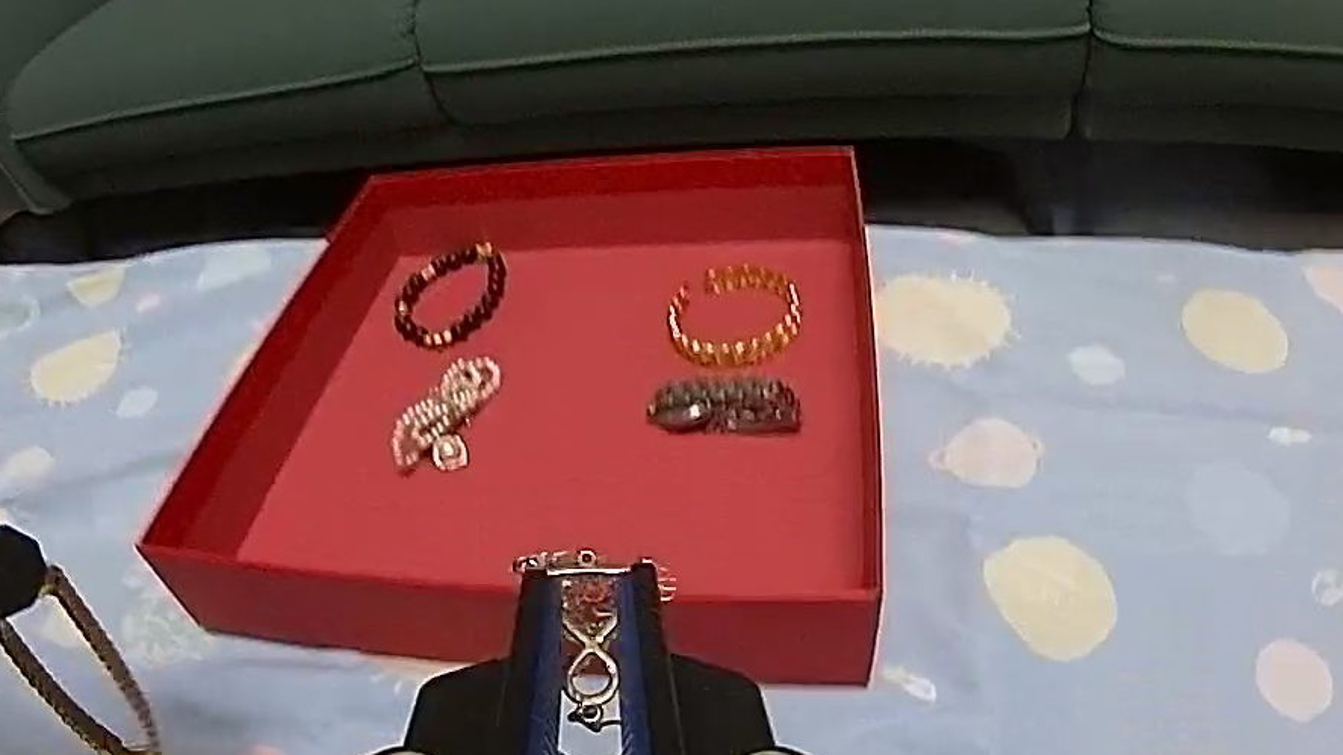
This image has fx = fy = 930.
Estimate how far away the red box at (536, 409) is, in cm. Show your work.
True size ~ 25.0 cm
Edge pixels: (223, 403), (877, 417)
Size in pixels = sqrt((877 - 223)**2 + (417 - 403)**2) = 654 px
Distance = focal length * true size / size in pixels = 930 * 25.0 / 654 = 35.6 cm
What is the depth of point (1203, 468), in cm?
28.2
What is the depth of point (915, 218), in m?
1.084
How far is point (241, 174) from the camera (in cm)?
116.3
